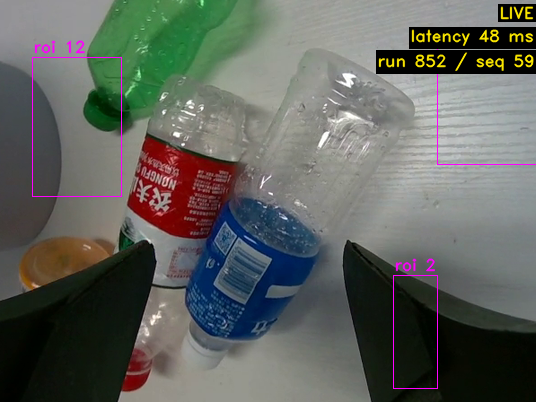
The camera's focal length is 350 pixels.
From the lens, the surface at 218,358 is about 230 millimeters away.
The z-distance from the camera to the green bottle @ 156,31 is 228 millimeters.
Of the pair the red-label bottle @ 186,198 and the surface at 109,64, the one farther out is the surface at 109,64.
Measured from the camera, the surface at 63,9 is 324 millimeters away.
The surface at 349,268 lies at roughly 141 millimeters from the camera.
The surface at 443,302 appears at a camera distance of 85 millimeters.
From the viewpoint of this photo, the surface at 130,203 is 221 millimeters away.
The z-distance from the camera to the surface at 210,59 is 261 millimeters.
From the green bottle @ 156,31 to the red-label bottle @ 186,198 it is 112 millimeters.
